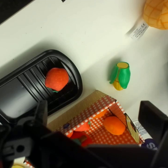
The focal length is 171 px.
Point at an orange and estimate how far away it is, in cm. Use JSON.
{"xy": [114, 125], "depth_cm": 46.8}
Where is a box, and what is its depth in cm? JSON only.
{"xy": [95, 106], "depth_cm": 39.6}
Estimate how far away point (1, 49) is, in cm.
37.3
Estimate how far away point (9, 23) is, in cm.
35.1
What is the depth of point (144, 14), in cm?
35.9
